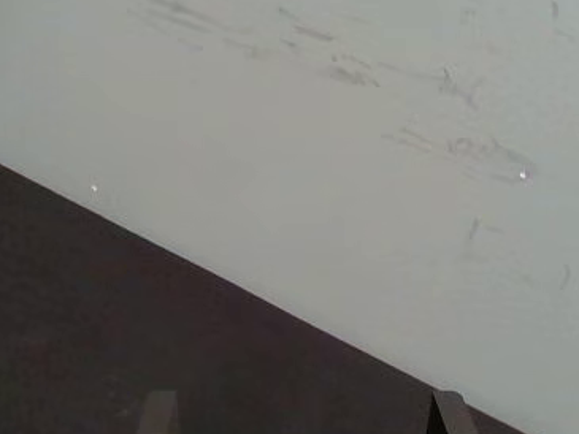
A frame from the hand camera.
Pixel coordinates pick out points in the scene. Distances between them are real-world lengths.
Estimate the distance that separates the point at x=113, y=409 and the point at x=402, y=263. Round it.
0.20 m
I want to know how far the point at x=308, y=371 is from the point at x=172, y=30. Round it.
0.24 m
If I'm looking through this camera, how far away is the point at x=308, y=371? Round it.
0.40 m
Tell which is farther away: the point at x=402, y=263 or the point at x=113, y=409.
The point at x=402, y=263
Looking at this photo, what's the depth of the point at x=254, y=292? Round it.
0.45 m
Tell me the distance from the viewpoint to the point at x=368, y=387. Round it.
0.40 m
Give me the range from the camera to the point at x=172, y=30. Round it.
0.40 m
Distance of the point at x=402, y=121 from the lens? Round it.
0.37 m
